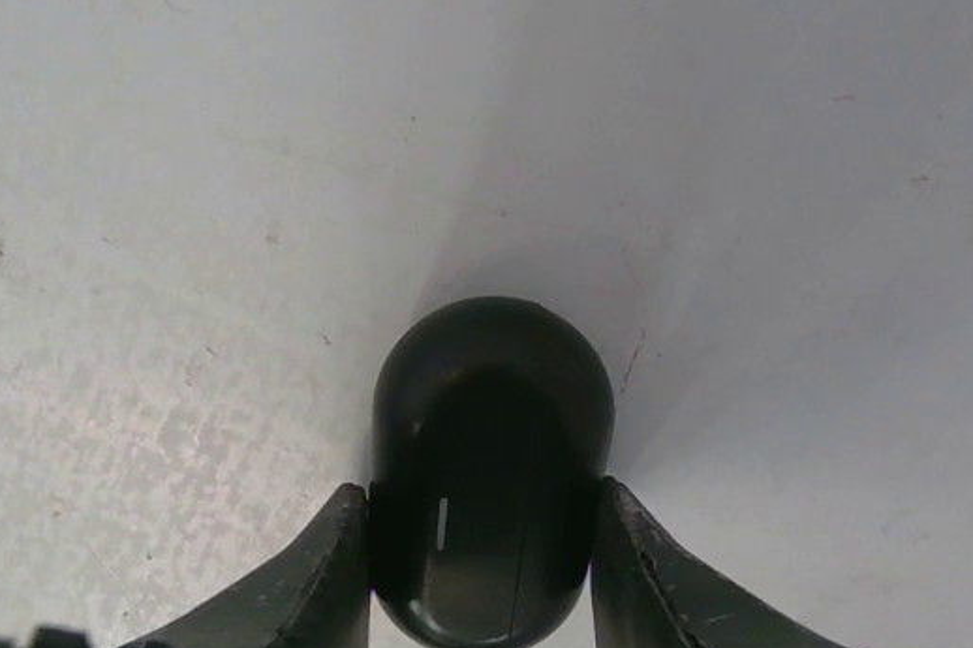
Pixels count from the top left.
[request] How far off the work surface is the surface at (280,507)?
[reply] About 0mm
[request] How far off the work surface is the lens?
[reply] About 134mm
